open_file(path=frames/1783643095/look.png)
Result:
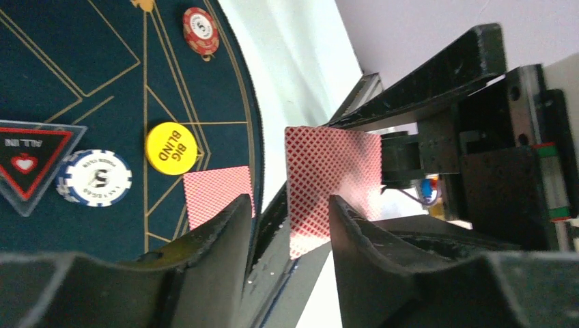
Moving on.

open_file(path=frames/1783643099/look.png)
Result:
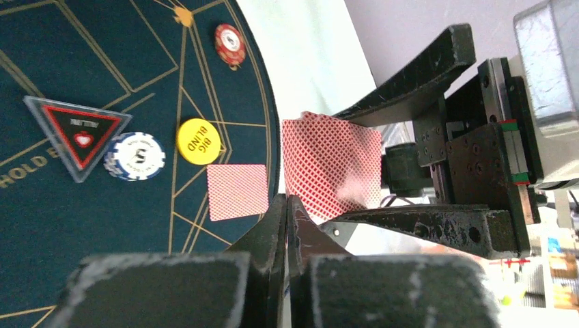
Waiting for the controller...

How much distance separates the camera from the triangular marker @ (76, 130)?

About 23.3 cm

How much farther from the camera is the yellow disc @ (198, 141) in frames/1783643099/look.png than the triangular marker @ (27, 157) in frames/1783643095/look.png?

12.4 cm

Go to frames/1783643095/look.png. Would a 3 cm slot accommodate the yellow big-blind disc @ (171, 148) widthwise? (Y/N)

N

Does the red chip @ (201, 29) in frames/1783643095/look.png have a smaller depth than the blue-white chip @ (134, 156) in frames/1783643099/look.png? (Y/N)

N

